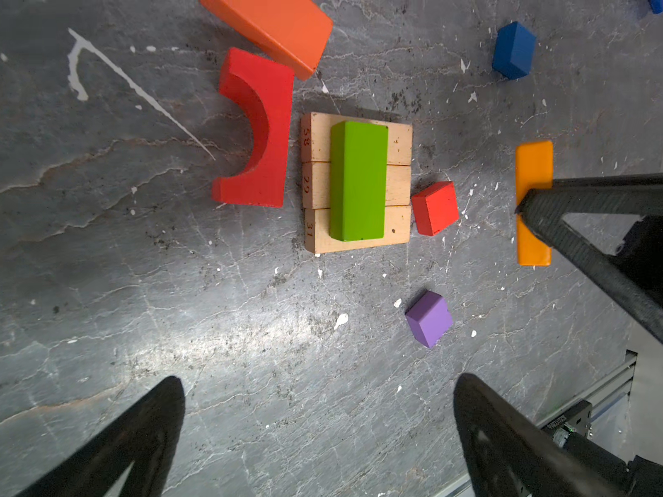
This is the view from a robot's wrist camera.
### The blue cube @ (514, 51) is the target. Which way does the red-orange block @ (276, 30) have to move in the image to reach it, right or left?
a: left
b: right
b

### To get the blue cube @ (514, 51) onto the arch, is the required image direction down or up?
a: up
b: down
b

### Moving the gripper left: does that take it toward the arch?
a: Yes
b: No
a

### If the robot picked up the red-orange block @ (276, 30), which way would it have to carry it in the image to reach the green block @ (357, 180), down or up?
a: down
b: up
a

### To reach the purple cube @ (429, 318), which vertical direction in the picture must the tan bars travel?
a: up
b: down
b

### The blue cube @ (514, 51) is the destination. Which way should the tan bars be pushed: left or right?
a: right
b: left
a

